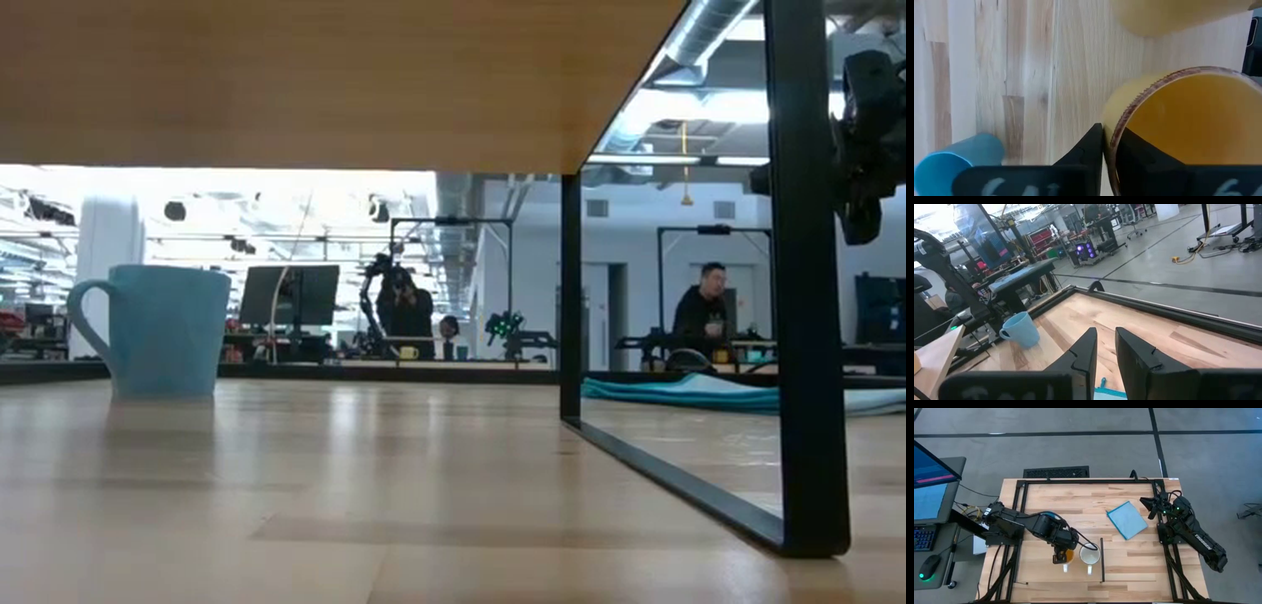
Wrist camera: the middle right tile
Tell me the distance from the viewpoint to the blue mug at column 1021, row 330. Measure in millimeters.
546mm.
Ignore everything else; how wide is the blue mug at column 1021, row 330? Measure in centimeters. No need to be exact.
11cm.
